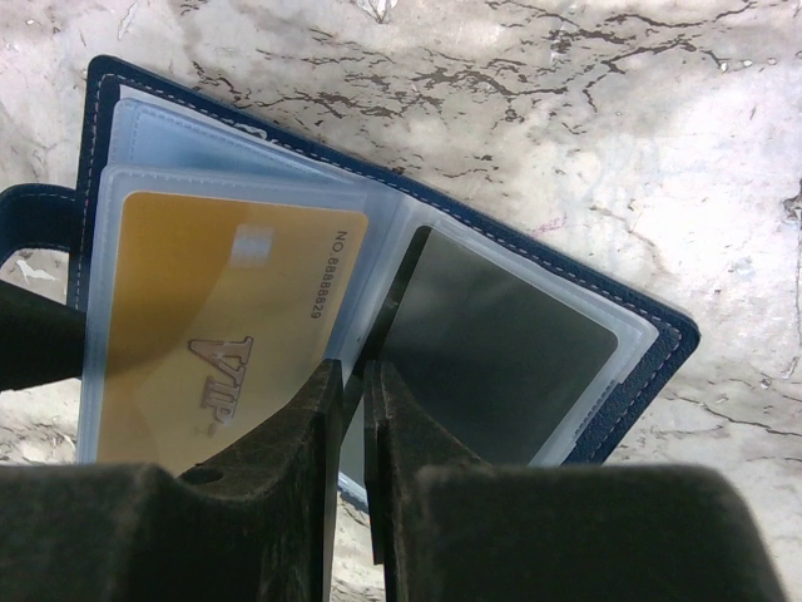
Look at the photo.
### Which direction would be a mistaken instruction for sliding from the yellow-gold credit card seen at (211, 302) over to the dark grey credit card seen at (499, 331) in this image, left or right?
Left.

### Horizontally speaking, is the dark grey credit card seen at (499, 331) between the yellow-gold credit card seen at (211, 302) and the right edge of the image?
Yes.

